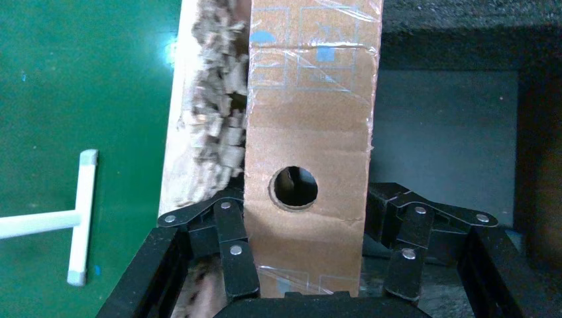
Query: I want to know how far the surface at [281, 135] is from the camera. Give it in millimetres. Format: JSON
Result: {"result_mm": 120}
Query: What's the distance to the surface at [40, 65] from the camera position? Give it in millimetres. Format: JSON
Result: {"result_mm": 388}
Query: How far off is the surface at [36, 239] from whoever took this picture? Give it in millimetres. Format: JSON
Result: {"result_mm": 405}
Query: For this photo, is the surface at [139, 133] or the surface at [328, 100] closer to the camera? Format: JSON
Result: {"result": "surface at [328, 100]"}
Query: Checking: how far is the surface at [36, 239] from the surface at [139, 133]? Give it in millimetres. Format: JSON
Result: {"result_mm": 228}
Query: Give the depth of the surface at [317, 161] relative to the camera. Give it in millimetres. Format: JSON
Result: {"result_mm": 118}
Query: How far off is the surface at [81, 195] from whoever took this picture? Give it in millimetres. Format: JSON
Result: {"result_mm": 377}
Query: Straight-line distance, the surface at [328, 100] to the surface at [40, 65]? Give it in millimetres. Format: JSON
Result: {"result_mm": 454}
